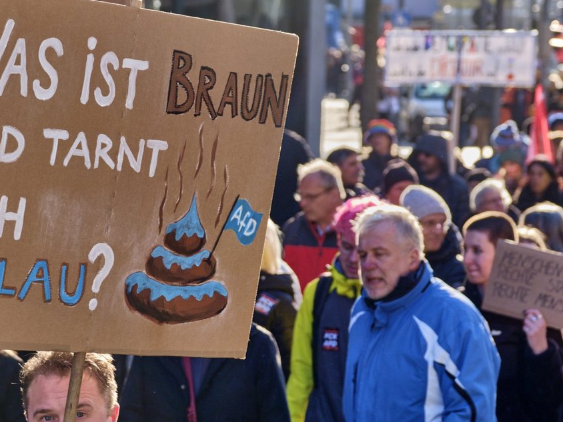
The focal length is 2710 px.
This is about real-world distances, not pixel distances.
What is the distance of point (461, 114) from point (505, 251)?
41393 millimetres

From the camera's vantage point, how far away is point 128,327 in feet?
21.1

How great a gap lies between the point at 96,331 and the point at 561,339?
4.83 m

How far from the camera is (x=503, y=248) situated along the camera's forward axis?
11039mm

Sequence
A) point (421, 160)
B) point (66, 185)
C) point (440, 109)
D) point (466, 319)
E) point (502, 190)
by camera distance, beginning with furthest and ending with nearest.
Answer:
point (440, 109), point (421, 160), point (502, 190), point (466, 319), point (66, 185)

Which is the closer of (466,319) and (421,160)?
(466,319)

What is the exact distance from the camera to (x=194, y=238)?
21.6ft

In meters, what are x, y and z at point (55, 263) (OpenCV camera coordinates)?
(-0.52, 0.12, 6.22)

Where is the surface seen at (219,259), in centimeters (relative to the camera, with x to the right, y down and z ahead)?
(-15, 12, 671)

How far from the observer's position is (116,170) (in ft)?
20.6

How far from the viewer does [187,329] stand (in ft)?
21.7

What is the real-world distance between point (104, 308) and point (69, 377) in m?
0.37

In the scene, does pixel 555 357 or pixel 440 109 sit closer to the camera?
pixel 555 357

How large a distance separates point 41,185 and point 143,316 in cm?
48

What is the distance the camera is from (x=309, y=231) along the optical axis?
553 inches

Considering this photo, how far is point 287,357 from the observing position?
1121 centimetres

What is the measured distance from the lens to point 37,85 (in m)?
6.09

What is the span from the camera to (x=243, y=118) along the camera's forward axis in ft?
22.0

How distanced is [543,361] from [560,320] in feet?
2.73

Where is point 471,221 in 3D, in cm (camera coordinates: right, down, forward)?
(80, 4, 1136)

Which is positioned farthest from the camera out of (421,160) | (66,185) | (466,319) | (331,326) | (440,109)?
(440,109)

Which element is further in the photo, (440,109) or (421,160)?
(440,109)

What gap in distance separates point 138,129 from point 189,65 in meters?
0.23
